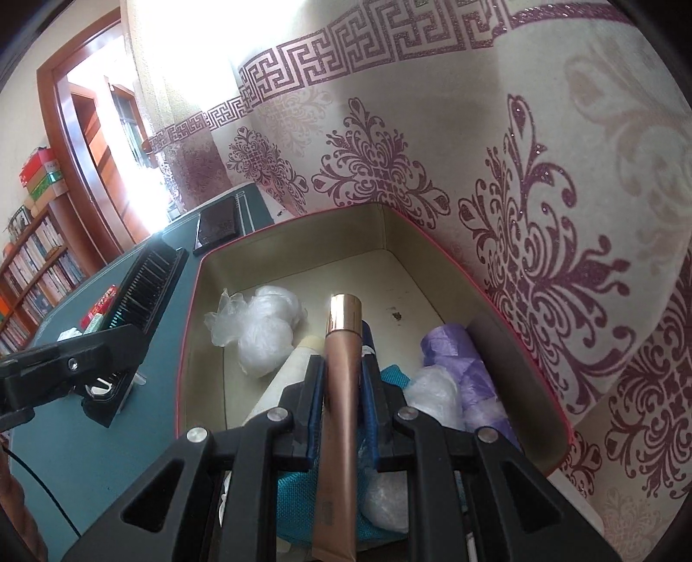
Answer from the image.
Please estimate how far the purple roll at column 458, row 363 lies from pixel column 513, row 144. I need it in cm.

Estimated: 11.1 cm.

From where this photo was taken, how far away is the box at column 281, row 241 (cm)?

Estimated at 23.7 cm.

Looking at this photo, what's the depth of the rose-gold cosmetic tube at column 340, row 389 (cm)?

Roughly 10.6 cm from the viewpoint.

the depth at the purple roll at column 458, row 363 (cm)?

13.2 cm from the camera.

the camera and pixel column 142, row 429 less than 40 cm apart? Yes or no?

Yes.

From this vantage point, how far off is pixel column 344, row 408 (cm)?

Pixel column 344, row 408 sits about 10.2 cm away.

